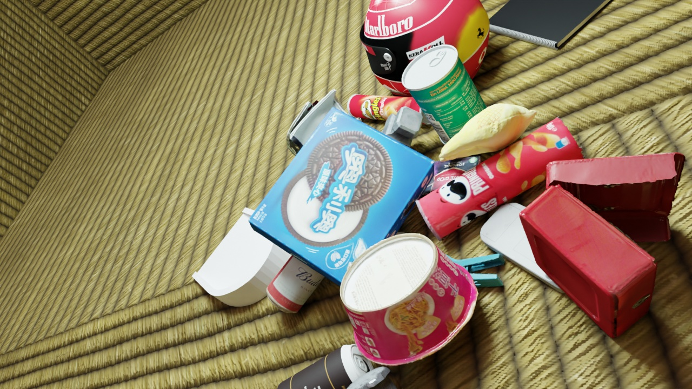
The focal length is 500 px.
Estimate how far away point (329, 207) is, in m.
0.751
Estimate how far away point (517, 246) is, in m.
0.645
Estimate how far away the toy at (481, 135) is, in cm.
75.9
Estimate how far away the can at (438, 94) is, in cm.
84.4
